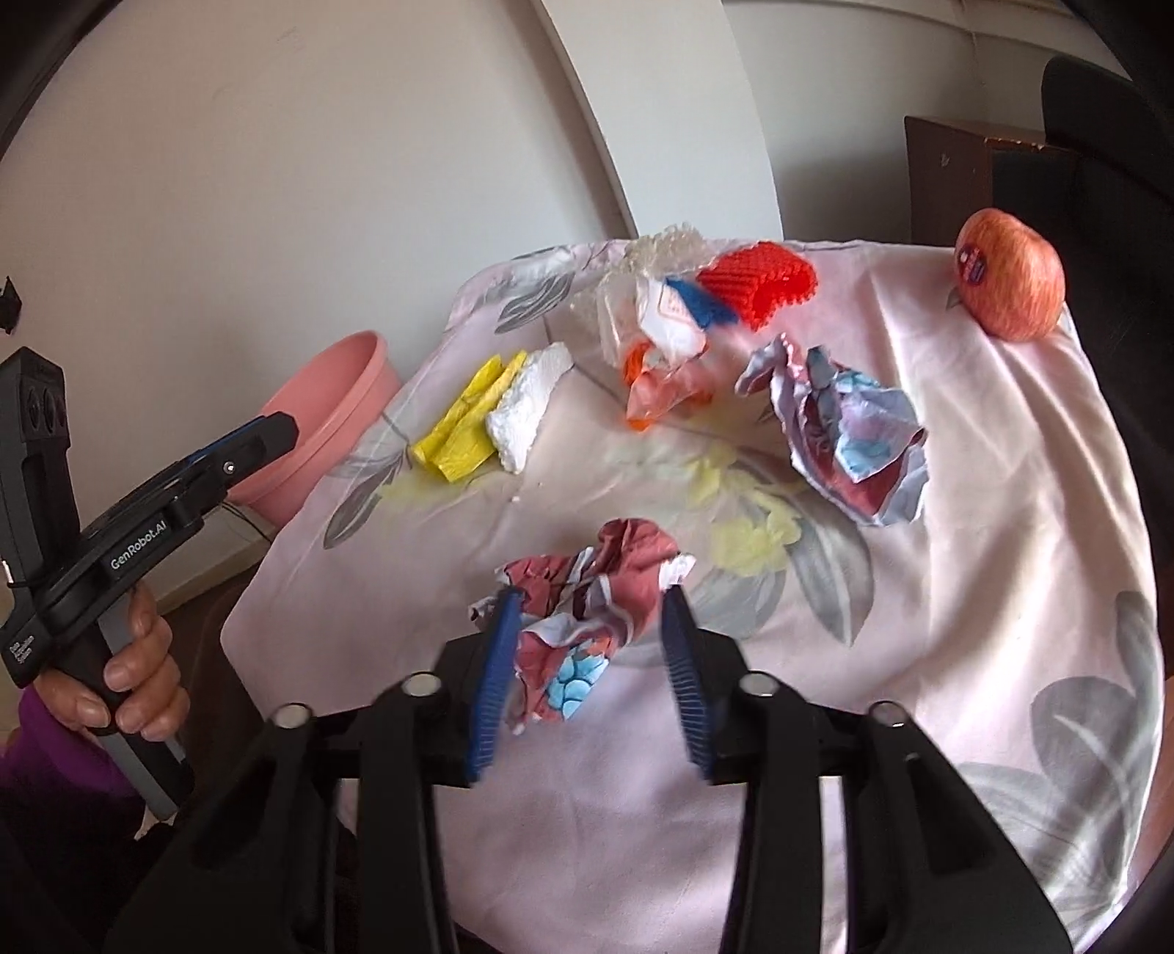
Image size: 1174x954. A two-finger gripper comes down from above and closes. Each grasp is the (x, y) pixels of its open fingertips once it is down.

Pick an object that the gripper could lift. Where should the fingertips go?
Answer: [[777, 487], [918, 404]]

